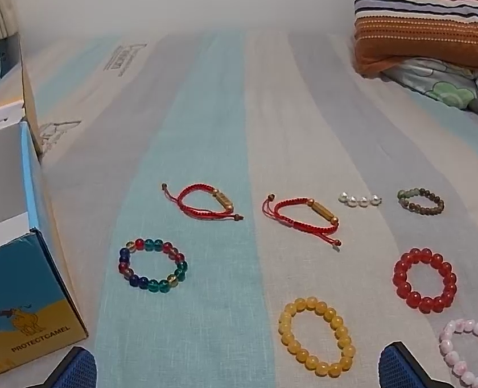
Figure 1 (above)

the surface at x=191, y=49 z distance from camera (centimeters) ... 107.3
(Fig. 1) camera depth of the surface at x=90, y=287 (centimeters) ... 29.8
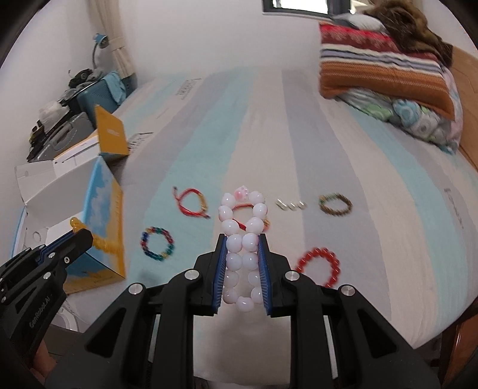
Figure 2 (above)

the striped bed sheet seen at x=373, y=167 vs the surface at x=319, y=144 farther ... surface at x=319, y=144
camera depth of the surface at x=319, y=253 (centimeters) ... 26.3
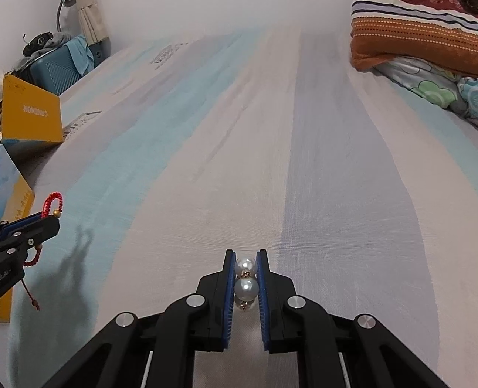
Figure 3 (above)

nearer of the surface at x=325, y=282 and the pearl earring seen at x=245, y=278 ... pearl earring seen at x=245, y=278
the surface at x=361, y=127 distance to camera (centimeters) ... 32.5
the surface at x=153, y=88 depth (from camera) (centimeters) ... 54.3
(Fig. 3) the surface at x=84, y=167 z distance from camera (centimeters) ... 31.0
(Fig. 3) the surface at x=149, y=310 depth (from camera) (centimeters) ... 15.6
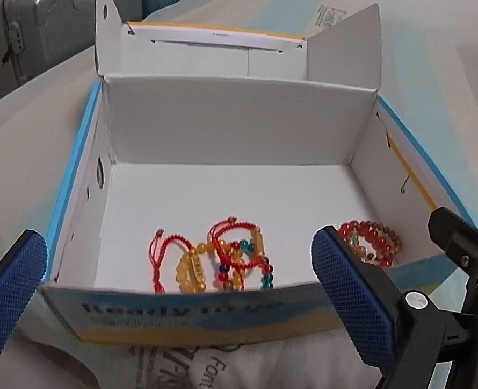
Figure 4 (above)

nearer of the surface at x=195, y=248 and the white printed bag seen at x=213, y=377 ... white printed bag seen at x=213, y=377
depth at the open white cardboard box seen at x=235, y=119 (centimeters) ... 37.3
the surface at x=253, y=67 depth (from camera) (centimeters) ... 56.1
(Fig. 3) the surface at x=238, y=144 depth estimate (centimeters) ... 30.4
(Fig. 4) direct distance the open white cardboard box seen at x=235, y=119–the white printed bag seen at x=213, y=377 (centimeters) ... 27.5
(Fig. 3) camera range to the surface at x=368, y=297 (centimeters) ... 14.8
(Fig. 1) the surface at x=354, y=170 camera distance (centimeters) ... 47.1
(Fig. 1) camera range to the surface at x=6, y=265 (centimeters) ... 18.3
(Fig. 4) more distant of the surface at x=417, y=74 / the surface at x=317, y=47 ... surface at x=417, y=74
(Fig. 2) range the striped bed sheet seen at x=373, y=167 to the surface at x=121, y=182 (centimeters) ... 66.2
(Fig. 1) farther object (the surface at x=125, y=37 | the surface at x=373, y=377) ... surface at x=125, y=37
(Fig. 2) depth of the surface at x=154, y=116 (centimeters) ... 70.0
